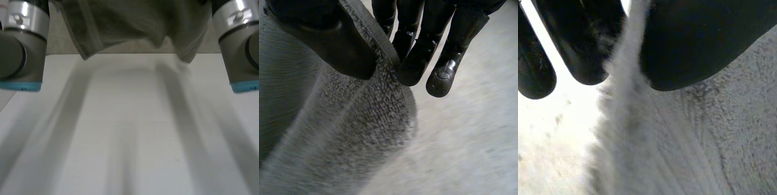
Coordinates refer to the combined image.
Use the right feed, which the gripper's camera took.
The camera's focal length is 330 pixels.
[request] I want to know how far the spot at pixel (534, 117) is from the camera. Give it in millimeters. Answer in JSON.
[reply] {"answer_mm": 660}
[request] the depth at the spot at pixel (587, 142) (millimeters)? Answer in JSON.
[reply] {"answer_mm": 627}
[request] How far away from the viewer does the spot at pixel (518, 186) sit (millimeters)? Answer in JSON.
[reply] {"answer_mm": 594}
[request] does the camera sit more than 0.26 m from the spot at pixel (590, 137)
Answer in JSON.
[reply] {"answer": true}
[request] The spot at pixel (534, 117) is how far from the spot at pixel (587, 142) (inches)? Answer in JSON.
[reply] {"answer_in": 5.0}
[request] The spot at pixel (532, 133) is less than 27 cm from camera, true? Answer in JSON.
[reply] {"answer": false}
